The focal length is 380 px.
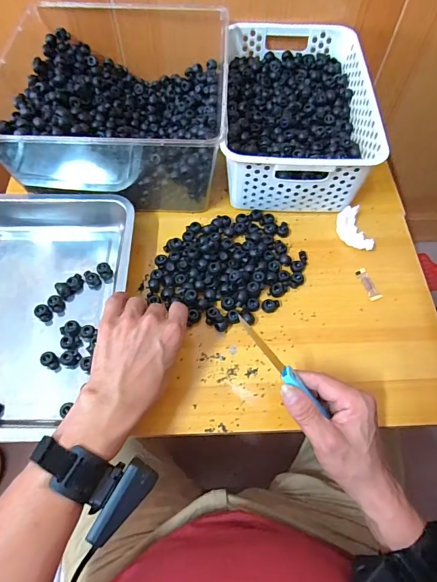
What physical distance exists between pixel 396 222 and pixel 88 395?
18.63 inches

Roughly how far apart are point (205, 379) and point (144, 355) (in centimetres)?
10.8

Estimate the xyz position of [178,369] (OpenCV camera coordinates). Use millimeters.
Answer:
(-47, 93, 451)

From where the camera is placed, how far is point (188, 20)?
1.950 ft

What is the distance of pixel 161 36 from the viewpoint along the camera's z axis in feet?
2.035

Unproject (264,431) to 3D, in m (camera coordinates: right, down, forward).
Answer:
(0.051, 0.156, 0.420)

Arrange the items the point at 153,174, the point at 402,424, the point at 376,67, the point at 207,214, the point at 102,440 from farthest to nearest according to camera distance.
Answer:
1. the point at 376,67
2. the point at 207,214
3. the point at 153,174
4. the point at 402,424
5. the point at 102,440

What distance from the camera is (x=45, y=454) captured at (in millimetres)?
308

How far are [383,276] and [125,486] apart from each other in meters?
0.401

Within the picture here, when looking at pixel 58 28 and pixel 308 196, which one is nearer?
pixel 308 196

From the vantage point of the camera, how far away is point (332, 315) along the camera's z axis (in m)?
0.484

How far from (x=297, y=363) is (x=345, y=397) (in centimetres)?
10.1

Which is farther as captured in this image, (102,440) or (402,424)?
(402,424)

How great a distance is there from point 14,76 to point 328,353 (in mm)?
707

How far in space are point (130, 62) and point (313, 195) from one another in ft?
1.336

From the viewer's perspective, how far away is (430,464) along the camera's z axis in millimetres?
894

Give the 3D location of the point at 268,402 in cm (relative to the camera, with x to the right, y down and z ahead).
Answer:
(5.7, 12.7, 43.2)

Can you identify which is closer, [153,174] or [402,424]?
[402,424]

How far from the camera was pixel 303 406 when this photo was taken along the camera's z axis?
355 mm

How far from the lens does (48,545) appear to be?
286 millimetres

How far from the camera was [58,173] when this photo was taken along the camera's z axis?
504 mm

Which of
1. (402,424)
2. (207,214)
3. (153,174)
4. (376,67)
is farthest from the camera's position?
(376,67)

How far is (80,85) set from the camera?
0.584 m
